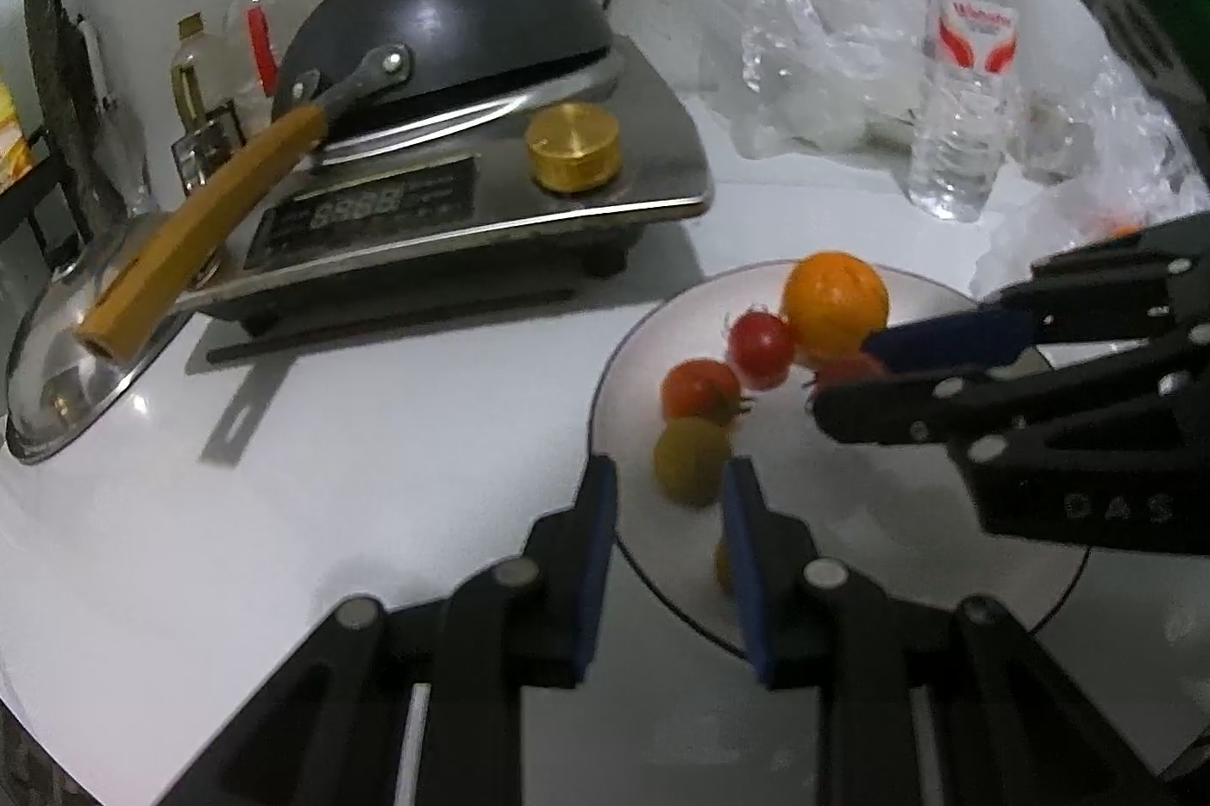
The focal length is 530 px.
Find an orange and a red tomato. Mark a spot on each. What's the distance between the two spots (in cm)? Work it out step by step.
Orange: pixel (832, 296), depth ≈ 18.9 cm
Red tomato: pixel (761, 351), depth ≈ 19.3 cm
Offset in the image plane ≈ 3.3 cm
Depth offset = 19.3 - 18.9 = 0.4 cm
Straight-line distance = √(offset in the image plane² + depth offset²) = √(3.3² + 0.4²) = 3.3 cm
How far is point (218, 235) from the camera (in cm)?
16.1
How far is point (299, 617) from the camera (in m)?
0.14
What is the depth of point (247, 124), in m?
0.41
